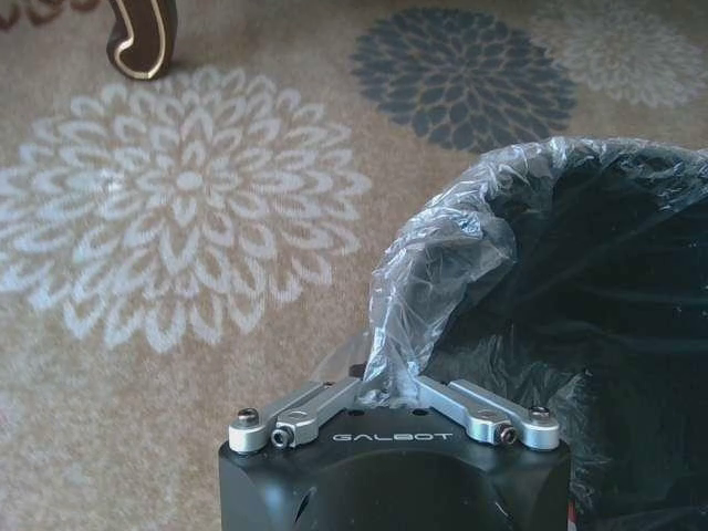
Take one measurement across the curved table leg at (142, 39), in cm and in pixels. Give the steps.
Physical size ≈ 8.7 cm
Edges: (108, 39), (174, 39)
Apparent size = 174 − 108 = 66 px
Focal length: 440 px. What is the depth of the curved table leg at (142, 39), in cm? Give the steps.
Distance from the camera = focal length × physical size ÷ apparent size = 440 × 8.7 ÷ 66 = 58.0 cm
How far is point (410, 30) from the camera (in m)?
0.760
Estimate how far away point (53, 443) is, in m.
0.385
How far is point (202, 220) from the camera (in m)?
0.518
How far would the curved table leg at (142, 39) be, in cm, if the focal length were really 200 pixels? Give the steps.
Distance from the camera = focal length × physical size ÷ apparent size = 200 × 8.7 ÷ 66 = 26.4 cm
